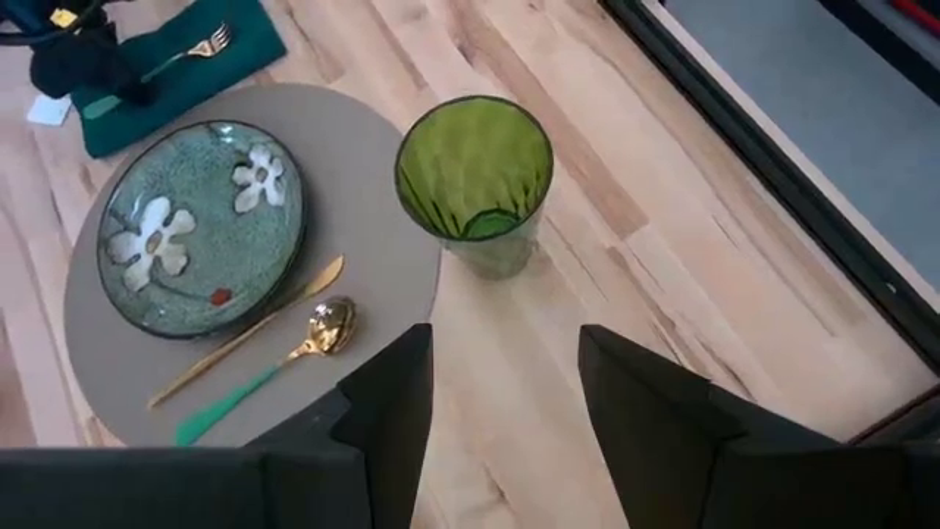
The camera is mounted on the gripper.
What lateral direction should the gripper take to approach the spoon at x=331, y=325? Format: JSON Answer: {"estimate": "left"}
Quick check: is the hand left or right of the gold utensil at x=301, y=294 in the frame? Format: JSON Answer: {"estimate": "right"}
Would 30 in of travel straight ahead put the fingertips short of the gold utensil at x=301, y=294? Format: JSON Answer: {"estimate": false}
